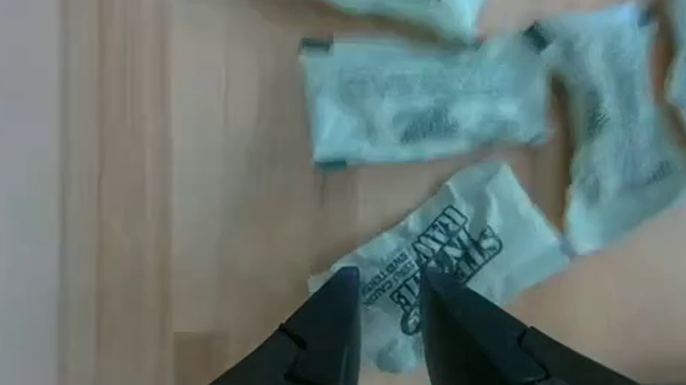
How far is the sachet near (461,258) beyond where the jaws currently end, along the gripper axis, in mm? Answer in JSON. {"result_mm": 9}
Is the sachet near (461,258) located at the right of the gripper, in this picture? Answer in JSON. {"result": true}
